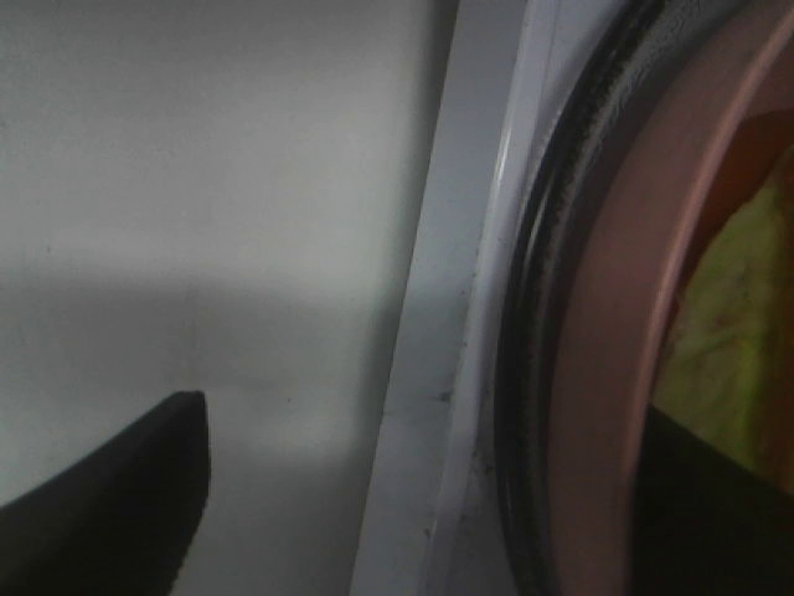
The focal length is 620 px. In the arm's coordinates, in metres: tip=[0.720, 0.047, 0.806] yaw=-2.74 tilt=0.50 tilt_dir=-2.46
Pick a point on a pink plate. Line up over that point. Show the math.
Pink plate: at (620, 311)
Going straight down, the gripper lands at: (300, 348)
Error right in the picture ≈ 0.035 m
Error up in the picture ≈ 0.025 m
Picture right, in the arm's axes = (cos(yaw), sin(yaw)) = (cos(-2.74), sin(-2.74)) = (-0.920, -0.391)
Picture up, in the arm's axes = (-sin(yaw), cos(yaw)) = (0.391, -0.920)
Move = error right × picture right + error up × picture up = 0.035 × (-0.920, -0.391) + 0.025 × (0.391, -0.920) = (-0.022, -0.037) m
New position = tip + move = (0.720, 0.047) + (-0.022, -0.037) = (0.698, 0.010) m
Length of the move = √((-0.022)² + (-0.037)²) = 0.043 m
Lined up before moving (within 0.02 m)? 0.043 ≥ 0.02, so no
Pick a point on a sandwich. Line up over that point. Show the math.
Sandwich: at (731, 311)
Going straight down, the gripper lands at: (300, 348)
Error right in the picture ≈ 0.070 m
Error up in the picture ≈ 0.020 m
Picture right, in the arm's axes = (cos(yaw), sin(yaw)) = (cos(-2.74), sin(-2.74)) = (-0.920, -0.391)
Picture up, in the arm's axes = (-sin(yaw), cos(yaw)) = (0.391, -0.920)
Move = error right × picture right + error up × picture up = 0.070 × (-0.920, -0.391) + 0.020 × (0.391, -0.920) = (-0.057, -0.046) m
New position = tip + move = (0.720, 0.047) + (-0.057, -0.046) = (0.663, 0.001) m
Length of the move = √((-0.057)² + (-0.046)²) = 0.073 m
Lined up before moving (within 0.02 m)? 0.073 ≥ 0.02, so no
